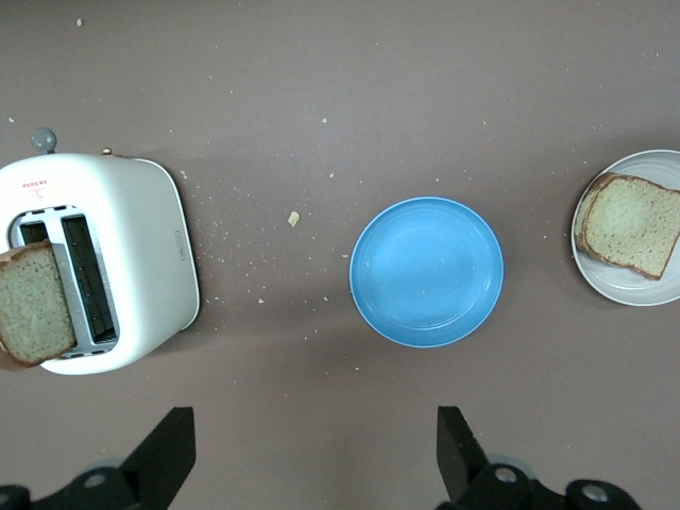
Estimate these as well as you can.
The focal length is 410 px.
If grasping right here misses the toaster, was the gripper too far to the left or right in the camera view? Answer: Right.
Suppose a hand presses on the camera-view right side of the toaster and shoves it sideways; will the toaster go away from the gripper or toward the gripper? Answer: Away from the gripper.
